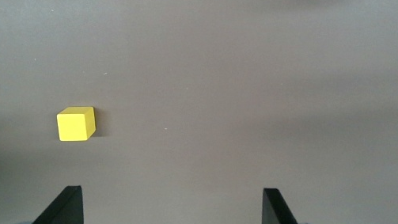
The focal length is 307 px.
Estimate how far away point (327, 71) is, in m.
0.56
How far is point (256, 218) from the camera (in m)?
0.62
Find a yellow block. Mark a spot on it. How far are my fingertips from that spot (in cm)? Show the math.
Where the fingertips would meet: pixel (175, 195), depth ≈ 16.4 cm
Yellow block: pixel (76, 124), depth ≈ 52.8 cm
Ahead = object depth − fingertip depth = 52.8 − 16.4 = 36.4 cm
Right of the fingertips ≈ -19.6 cm
Down from the fingertips ≈ 1.0 cm
Total distance = √(ahead² + right² + down²) = √(36.4² + (-19.6)² + 1.0²) = 41.4 cm
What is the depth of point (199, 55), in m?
0.55
